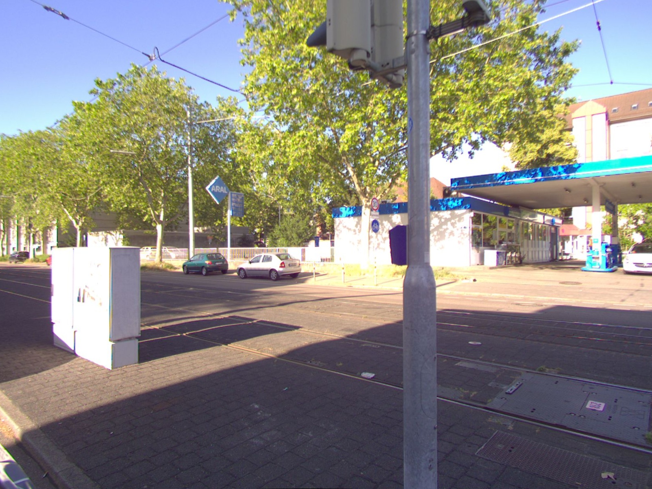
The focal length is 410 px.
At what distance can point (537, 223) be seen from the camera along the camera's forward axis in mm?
35044

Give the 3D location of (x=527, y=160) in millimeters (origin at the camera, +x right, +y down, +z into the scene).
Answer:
(23965, -9759, 49423)

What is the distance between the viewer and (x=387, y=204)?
2629cm

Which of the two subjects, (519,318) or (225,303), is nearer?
(519,318)

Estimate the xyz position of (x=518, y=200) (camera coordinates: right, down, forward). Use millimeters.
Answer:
(13494, -2987, 29062)

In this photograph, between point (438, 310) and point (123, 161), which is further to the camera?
point (123, 161)

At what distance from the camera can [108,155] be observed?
3029 centimetres

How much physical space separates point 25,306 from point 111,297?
7.91 m

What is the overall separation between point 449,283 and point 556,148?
1629 inches

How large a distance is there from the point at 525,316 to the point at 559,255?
3917 centimetres

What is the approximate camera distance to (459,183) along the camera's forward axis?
23.2 metres

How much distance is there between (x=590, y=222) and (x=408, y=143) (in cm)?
5800

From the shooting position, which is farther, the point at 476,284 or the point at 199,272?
the point at 199,272

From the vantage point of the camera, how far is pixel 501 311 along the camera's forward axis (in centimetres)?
891

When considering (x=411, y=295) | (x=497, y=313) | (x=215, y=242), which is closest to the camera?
(x=497, y=313)

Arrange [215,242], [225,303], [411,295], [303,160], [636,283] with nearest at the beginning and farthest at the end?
[225,303] < [411,295] < [636,283] < [303,160] < [215,242]

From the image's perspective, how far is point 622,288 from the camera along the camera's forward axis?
14.7 meters

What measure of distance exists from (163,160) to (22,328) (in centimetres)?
2649

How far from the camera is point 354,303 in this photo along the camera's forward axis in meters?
10.2

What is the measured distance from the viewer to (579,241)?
161 ft

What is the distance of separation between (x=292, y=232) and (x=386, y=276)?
44.3 ft

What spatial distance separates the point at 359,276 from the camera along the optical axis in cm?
2118

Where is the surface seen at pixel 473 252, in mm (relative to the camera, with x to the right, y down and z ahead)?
(8417, 426, 23553)
